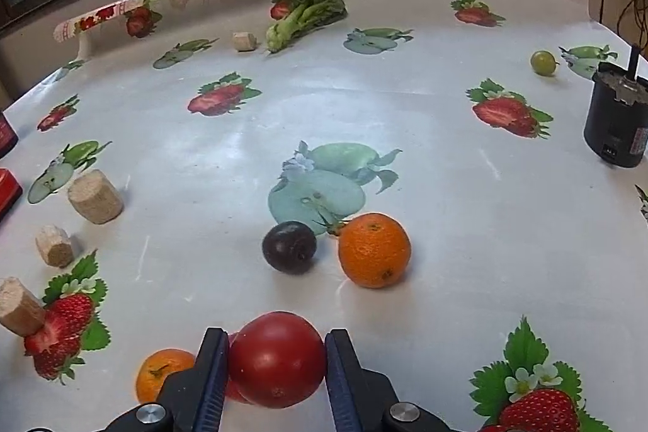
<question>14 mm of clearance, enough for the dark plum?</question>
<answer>no</answer>
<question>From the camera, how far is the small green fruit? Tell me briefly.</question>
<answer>The camera is 292 mm from the small green fruit.</answer>
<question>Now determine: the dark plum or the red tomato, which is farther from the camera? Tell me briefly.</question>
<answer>The dark plum sits farther back.</answer>
